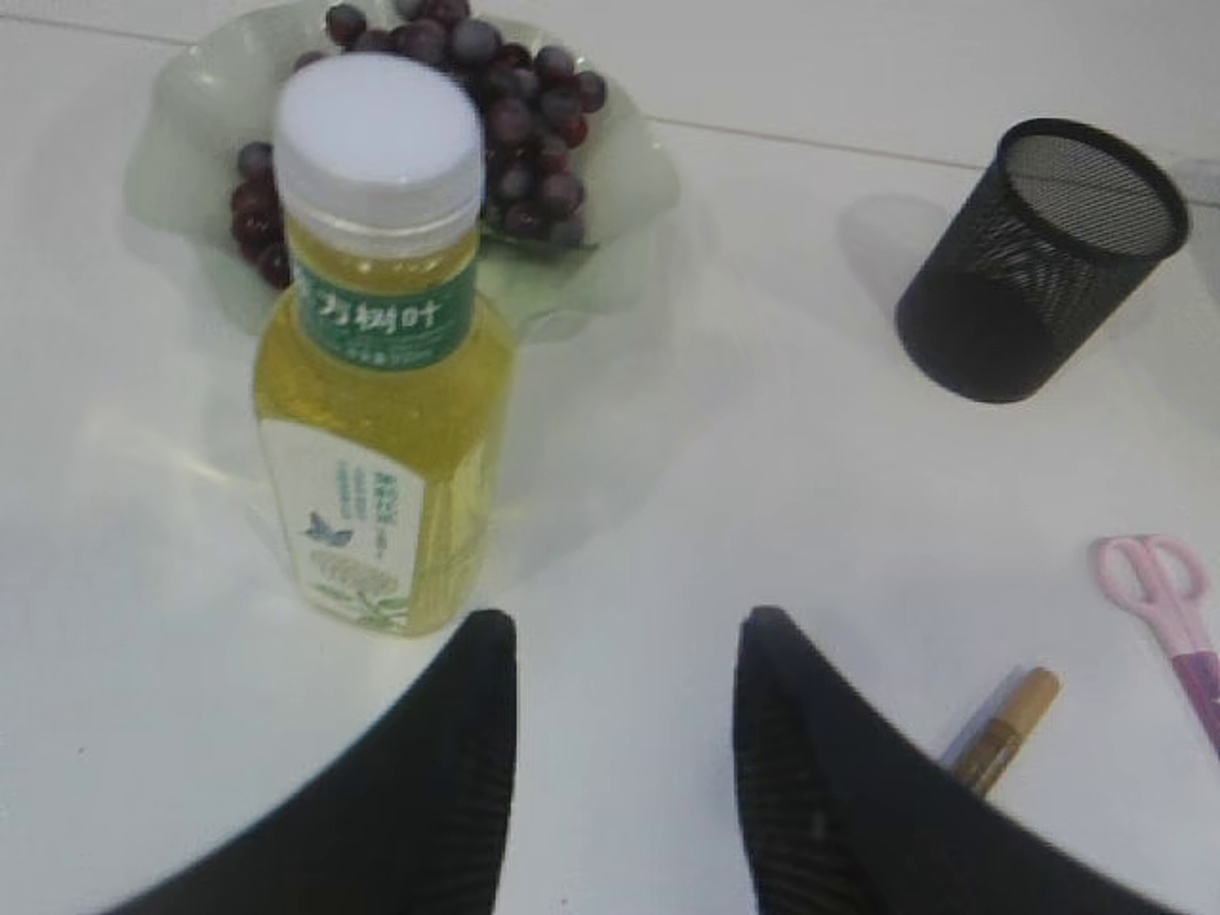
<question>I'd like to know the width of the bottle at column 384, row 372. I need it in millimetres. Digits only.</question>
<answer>62</answer>
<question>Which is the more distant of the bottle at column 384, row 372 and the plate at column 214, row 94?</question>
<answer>plate</answer>
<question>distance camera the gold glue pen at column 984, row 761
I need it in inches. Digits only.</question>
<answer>13.3</answer>
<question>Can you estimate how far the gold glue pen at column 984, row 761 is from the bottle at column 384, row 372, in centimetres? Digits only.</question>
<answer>25.6</answer>
